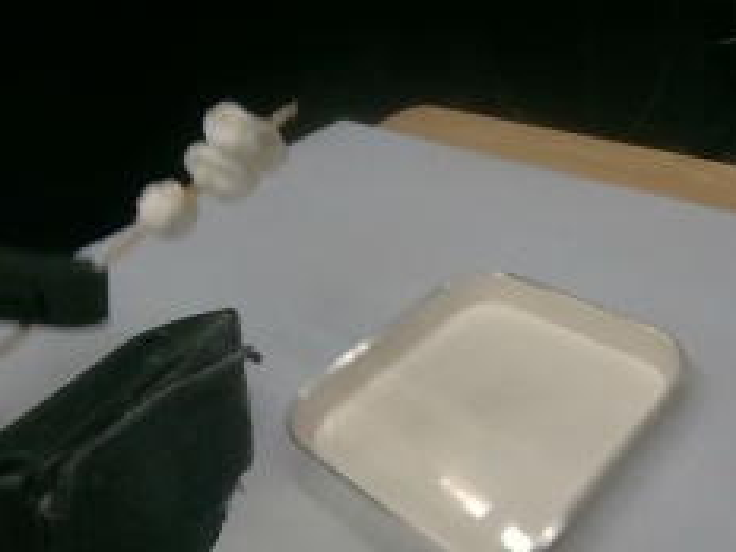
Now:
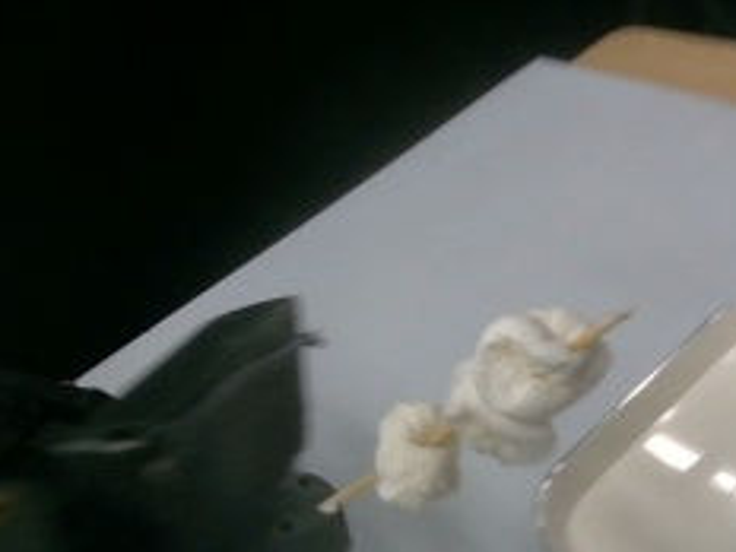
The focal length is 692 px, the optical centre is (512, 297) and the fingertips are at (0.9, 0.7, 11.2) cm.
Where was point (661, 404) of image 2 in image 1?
[396, 351]
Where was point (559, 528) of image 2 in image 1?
[308, 433]
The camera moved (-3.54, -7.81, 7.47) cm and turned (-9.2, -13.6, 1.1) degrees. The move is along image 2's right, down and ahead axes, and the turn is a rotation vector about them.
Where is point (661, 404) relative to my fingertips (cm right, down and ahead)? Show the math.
Match in image 1: (396, 351)
Lens distortion: small
Without the rotation = (396, 351) rotated by (9.2, 13.6, -1.1) degrees = (562, 240)
Parallax in y = 240 − 404 = -164 px
Pixels from centre = 240 − 297 = -57 px
Depth = (focal length × move down − pixels from centre × move ahead) ÷ parallax = (692 × (-7.81) − (-57) × 7.47) ÷ (-164) = (-5404.52 − (-425.79)) ÷ (-164) = -4978.73 ÷ (-164) = 30.4 cm
Right of the camera = (x − centre x) × depth ÷ focal length = (661 − 512) × 30.4 ÷ 692 = 6.5 cm
Down from the camera = (y − centre y) × depth ÷ focal length = (404 − 297) × 30.4 ÷ 692 = 4.7 cm
Offset = (right, down, depth) − fingertips = (6.5, 4.7, 30.4) − (0.9, 0.7, 11.2) = (5.6, 4.0, 19.2) cm
Between the fingers? no
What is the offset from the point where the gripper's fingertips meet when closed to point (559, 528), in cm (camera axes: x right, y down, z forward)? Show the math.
Match in image 1: (308, 433)
Lens distortion: small
Without the rotation = (308, 433) rotated by (9.2, 13.6, -1.1) degrees = (482, 319)
Parallax in y = 319 − 528 = -209 px
Pixels from centre = 319 − 297 = 22 px
Depth = (focal length × move down − pixels from centre × move ahead) ÷ parallax = (692 × (-7.81) − 22 × 7.47) ÷ (-209) = (-5404.52 − 164.34) ÷ (-209) = -5568.86 ÷ (-209) = 26.6 cm
Right of the camera = (x − centre x) × depth ÷ focal length = (559 − 512) × 26.6 ÷ 692 = 1.8 cm
Down from the camera = (y − centre y) × depth ÷ focal length = (528 − 297) × 26.6 ÷ 692 = 8.9 cm
Offset = (right, down, depth) − fingertips = (1.8, 8.9, 26.6) − (0.9, 0.7, 11.2) = (0.9, 8.2, 15.4) cm
Between the fingers? no
